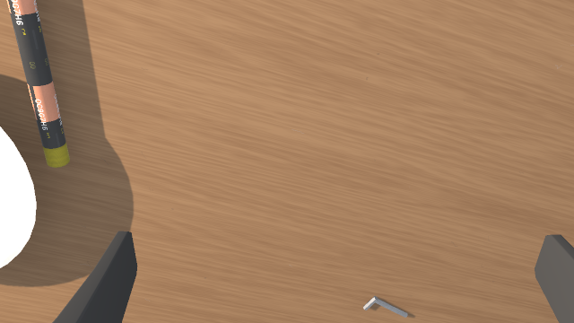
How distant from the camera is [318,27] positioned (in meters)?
0.257

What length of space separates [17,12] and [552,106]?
0.283 meters

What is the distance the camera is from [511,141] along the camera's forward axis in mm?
297

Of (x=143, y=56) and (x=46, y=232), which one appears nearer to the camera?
(x=143, y=56)

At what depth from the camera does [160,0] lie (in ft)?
0.811

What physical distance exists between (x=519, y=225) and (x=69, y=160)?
28.4 centimetres

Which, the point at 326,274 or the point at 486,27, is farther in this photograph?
the point at 326,274

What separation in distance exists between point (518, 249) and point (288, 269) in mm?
158

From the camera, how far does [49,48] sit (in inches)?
10.18

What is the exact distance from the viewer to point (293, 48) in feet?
0.860

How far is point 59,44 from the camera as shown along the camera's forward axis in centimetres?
25.8

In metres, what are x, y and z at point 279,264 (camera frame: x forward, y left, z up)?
(0.343, 0.005, -0.070)

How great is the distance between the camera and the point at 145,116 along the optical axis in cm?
28.1

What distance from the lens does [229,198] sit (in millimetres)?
313

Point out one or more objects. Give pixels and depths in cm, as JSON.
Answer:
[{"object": "marker", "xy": [39, 80], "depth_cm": 25.5}, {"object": "hex key", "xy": [385, 305], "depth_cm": 36.3}]

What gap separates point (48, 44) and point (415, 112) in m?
0.199

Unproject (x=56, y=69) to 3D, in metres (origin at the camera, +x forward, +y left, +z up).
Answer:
(0.265, 0.121, 0.048)

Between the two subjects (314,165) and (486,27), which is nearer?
(486,27)
